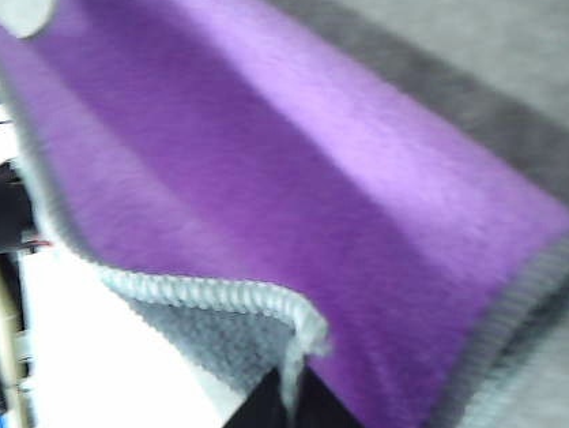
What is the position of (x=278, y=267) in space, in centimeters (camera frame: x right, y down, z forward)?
(-0.2, 1.4, 15.9)

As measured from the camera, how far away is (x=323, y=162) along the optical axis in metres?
0.159

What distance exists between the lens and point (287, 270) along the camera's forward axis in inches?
6.23

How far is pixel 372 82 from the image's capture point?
151mm

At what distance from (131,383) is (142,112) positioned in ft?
0.750

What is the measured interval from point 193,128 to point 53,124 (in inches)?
1.71

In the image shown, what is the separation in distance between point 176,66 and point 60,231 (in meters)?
0.069

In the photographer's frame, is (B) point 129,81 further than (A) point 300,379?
Yes

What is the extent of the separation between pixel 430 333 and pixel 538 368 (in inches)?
0.92

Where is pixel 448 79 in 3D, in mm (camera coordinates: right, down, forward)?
(35, -29, 135)

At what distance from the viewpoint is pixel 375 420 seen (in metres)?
0.134

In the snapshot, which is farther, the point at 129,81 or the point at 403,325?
the point at 129,81

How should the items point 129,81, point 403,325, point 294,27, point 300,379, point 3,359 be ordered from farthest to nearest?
point 3,359, point 129,81, point 294,27, point 403,325, point 300,379

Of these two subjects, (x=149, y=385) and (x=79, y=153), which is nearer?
(x=79, y=153)

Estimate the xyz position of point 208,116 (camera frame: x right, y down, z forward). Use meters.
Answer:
(-0.023, -0.030, 0.190)

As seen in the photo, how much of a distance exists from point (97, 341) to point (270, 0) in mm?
310

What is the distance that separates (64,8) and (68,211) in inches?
4.36

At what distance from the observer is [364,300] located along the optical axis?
0.477 ft

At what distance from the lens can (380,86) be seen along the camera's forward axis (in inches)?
5.89

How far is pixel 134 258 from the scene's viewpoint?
0.159 meters

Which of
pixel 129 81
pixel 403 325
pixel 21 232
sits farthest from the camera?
pixel 21 232

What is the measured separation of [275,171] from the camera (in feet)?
0.558

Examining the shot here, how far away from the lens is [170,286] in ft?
0.438
